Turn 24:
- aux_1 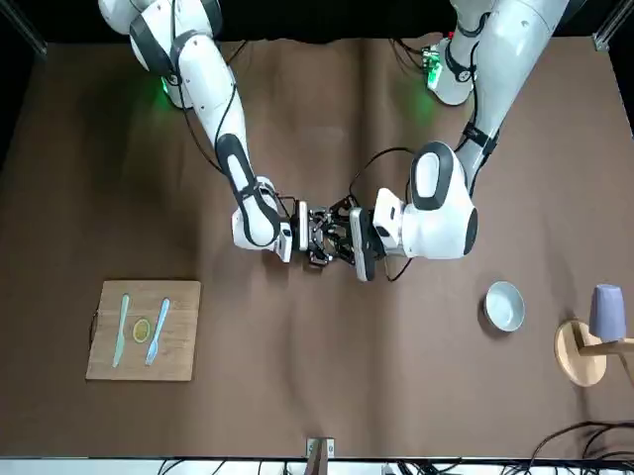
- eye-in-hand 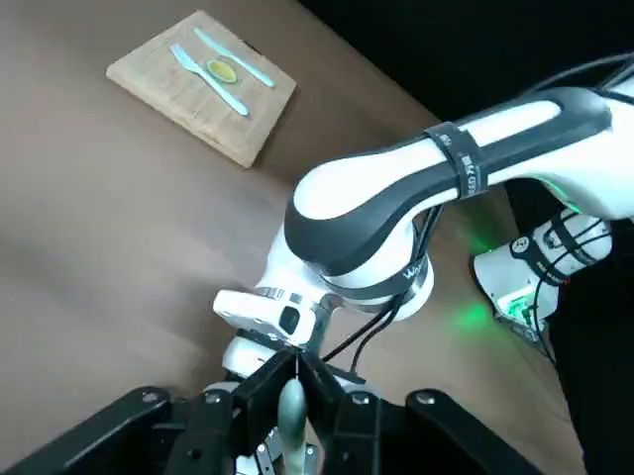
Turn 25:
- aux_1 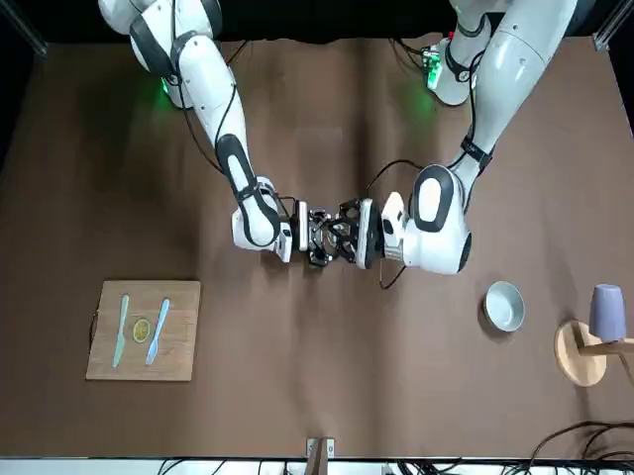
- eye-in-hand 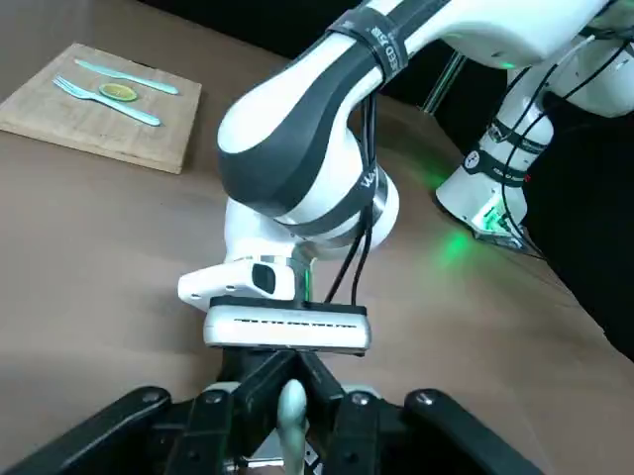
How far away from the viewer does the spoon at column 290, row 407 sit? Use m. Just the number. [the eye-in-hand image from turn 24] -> 0.124
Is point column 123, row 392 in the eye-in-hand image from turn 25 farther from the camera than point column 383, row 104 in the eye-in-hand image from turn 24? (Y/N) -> N
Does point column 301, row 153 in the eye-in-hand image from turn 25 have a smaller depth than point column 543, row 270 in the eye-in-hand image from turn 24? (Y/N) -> Y
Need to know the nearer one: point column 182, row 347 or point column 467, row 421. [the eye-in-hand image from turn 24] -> point column 467, row 421
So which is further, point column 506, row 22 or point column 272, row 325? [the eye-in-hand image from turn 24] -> point column 506, row 22
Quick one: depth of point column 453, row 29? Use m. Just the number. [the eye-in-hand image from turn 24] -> 1.067
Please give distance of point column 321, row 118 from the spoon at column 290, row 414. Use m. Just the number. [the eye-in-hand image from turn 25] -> 0.190
